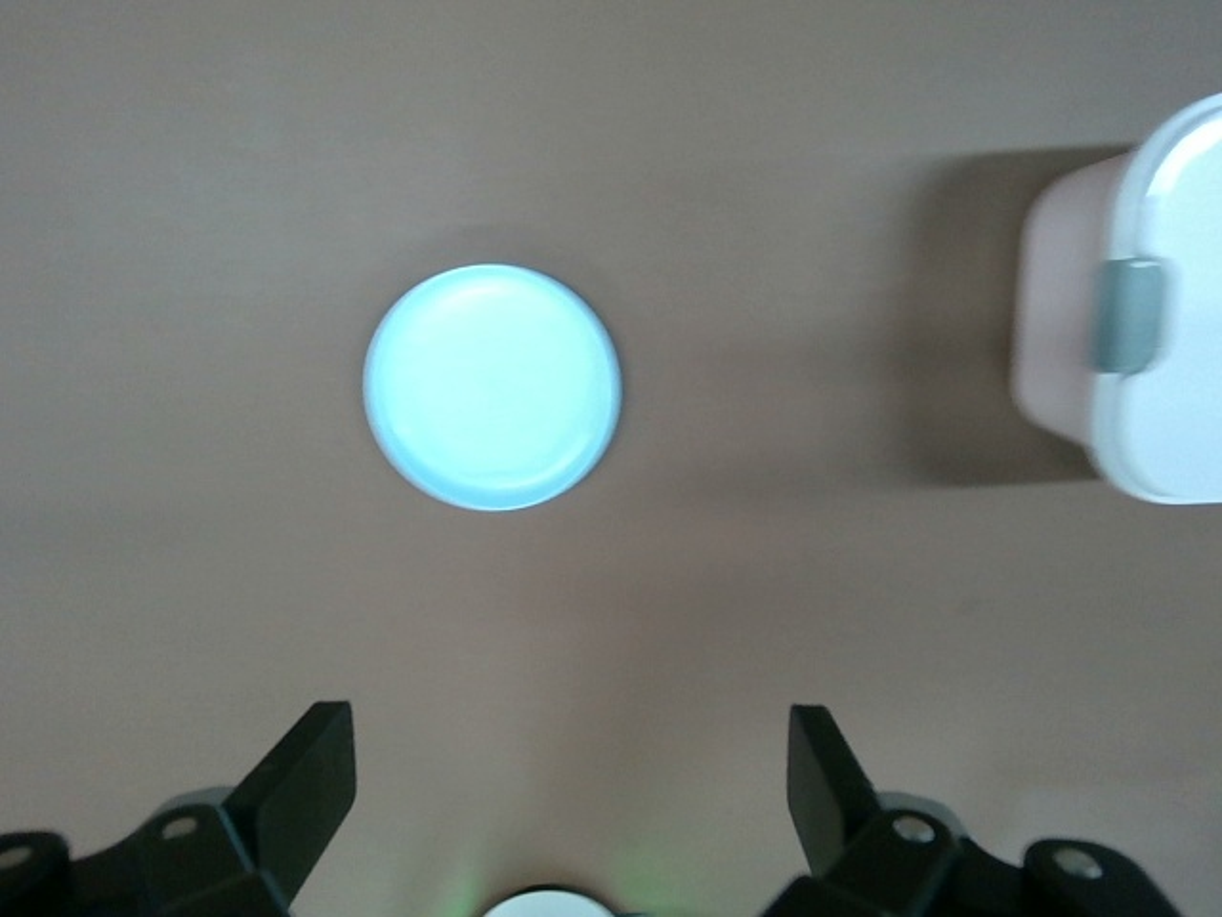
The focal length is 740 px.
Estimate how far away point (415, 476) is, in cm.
57.1
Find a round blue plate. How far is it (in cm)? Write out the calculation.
Location: (493, 388)
Opposite edges: (363, 387), (621, 387)
Size in pixels = 621 − 363 = 258 px
Real size ≈ 19.3 cm
Depth = focal length × real size ÷ size in pixels = 740 × 19.3 ÷ 258 = 55.4 cm
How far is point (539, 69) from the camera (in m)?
0.519
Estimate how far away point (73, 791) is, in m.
0.643
